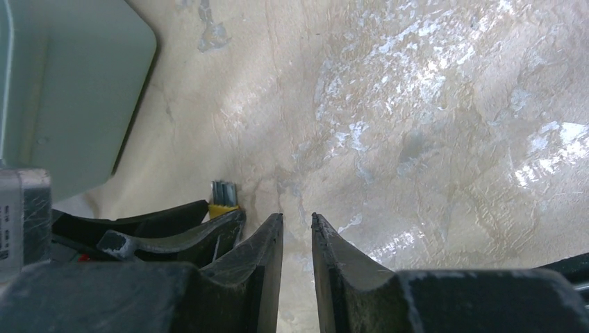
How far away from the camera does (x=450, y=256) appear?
0.190 m

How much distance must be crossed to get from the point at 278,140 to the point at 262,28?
8.0 centimetres

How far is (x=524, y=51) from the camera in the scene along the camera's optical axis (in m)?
0.149

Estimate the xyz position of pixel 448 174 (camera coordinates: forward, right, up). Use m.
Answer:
(0.179, 0.088, -0.002)

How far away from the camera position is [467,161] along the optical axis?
173 mm

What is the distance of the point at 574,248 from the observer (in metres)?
0.160

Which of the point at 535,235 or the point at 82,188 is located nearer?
the point at 535,235

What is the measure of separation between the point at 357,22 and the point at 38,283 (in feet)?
0.627

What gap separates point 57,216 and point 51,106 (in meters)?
0.086

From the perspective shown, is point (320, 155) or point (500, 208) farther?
point (320, 155)

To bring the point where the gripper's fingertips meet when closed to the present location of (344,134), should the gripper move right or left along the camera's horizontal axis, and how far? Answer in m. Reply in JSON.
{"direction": "right", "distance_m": 0.031}

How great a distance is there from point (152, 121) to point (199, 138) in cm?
5.9

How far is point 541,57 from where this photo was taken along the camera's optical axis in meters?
0.147

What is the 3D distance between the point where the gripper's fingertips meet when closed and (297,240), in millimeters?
96

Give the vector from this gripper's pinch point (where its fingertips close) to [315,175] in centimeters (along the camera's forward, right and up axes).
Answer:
(7.0, 1.3, 2.3)

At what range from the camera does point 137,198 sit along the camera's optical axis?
0.321m

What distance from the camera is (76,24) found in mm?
183

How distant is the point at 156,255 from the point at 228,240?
7.6cm

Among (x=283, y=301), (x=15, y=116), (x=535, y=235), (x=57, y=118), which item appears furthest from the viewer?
(x=283, y=301)

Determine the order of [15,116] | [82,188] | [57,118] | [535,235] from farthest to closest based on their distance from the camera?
[82,188] > [57,118] > [15,116] > [535,235]

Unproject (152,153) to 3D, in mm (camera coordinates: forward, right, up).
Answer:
(293, -144, 17)

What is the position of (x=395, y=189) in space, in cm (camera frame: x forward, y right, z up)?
(19.5, 6.2, -1.2)

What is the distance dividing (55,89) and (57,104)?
1.4 cm

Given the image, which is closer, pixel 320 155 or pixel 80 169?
pixel 320 155

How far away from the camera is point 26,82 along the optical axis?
18.1 centimetres

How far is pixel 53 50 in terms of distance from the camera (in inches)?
7.14

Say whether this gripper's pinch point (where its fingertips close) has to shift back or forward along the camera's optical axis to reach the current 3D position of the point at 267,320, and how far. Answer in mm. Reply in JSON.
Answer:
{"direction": "back", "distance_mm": 66}
